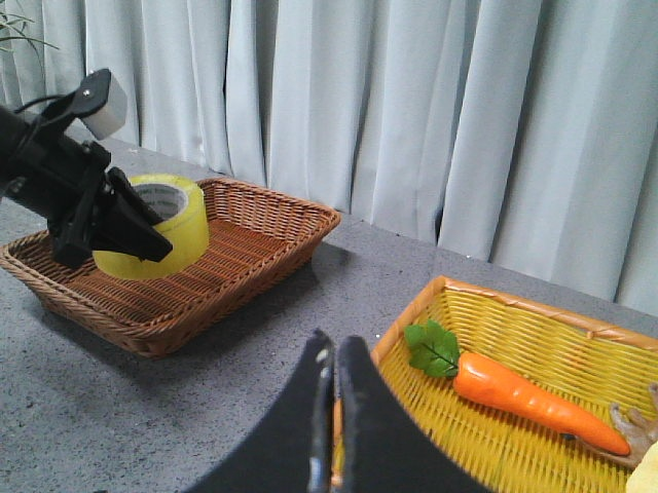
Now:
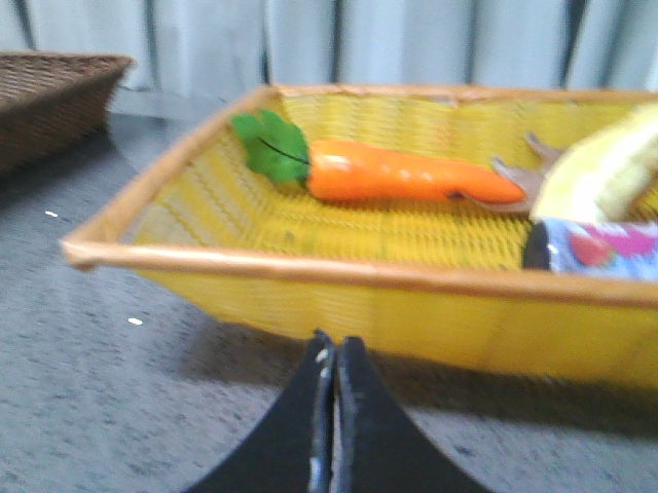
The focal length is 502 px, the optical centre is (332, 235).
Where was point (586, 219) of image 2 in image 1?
out of view
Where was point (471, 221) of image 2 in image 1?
[580, 456]
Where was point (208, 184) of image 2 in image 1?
hidden
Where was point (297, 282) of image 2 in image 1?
out of view
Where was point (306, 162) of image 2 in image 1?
[455, 366]
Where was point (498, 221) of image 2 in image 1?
[604, 465]
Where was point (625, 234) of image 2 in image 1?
out of view
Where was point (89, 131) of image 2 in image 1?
[300, 266]
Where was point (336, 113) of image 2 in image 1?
[487, 314]
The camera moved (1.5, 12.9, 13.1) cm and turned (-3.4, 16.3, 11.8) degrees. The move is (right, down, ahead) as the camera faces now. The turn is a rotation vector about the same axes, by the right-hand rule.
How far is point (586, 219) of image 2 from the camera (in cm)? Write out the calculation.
In image 1: out of view, so can't triangulate
Depth ≈ 26.6 cm
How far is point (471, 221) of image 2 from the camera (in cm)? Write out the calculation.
In image 1: (580, 456)
Lens distortion: small
With the camera's turn undone = (580, 456) rotated by (3.4, -16.3, -11.8) degrees = (449, 367)
Disparity in y = 367 - 221 = 146 px
Pixels from centre = 367 - 235 = 132 px
Depth = (focal length × move down - pixels from centre × move ahead) / disparity = (502 × 12.9 - 132 × 13.1) / 146 = (6475.8 - 1729.2) / 146 = 4746.6 / 146 = 32.5 cm
